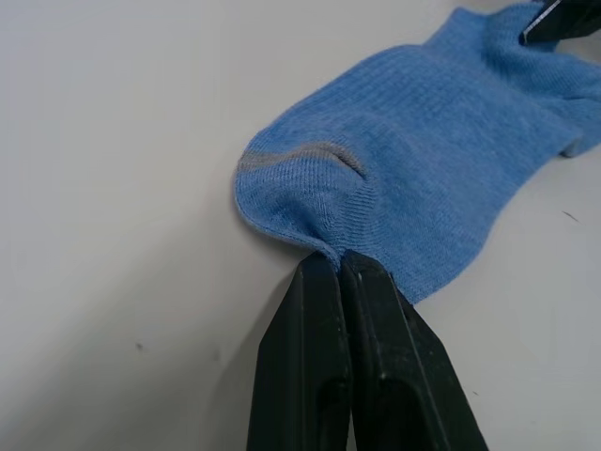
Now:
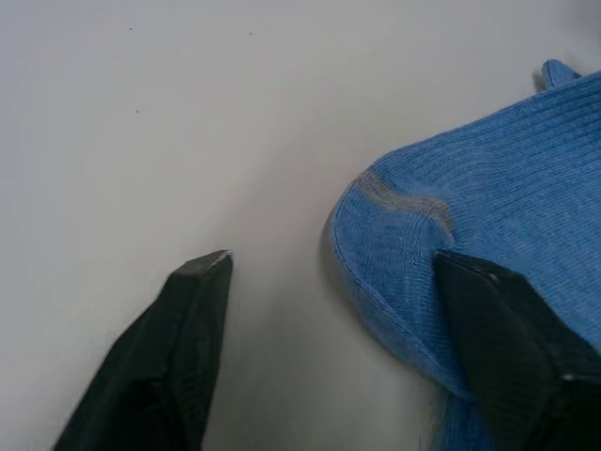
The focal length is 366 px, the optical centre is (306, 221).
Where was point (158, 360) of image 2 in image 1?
on the gripper
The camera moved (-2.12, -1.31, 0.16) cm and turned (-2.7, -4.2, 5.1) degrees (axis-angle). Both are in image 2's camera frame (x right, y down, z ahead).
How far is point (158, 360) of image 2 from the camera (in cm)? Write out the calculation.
Same point in image 1: it moves with the camera, so can't triangulate
Depth by eye: about 5.7 cm
